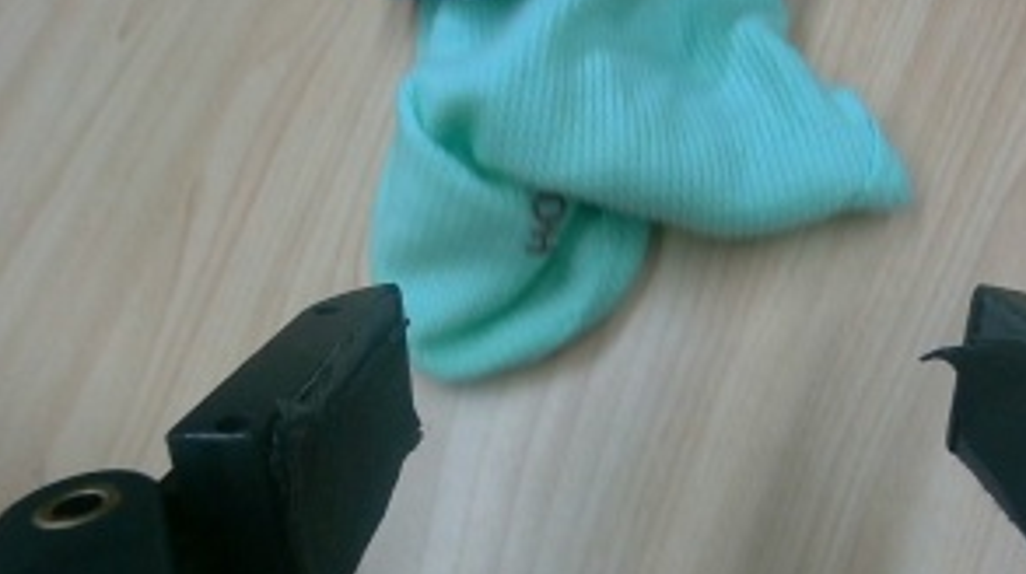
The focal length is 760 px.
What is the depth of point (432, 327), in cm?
18.7
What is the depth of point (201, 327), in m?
0.224
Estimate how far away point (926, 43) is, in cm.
19.6
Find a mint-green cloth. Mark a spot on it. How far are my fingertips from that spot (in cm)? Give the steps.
Where the fingertips would meet: pixel (694, 356), depth ≈ 11.2 cm
Mint-green cloth: pixel (618, 106), depth ≈ 16.6 cm
Ahead = object depth - fingertip depth = 16.6 - 11.2 = 5.4 cm
Right of the fingertips ≈ -1.2 cm
Down from the fingertips ≈ -5.4 cm
Distance = sqrt(ahead^2 + right^2 + down^2) = sqrt(5.4^2 + (-1.2)^2 + (-5.4)^2) = 7.7 cm
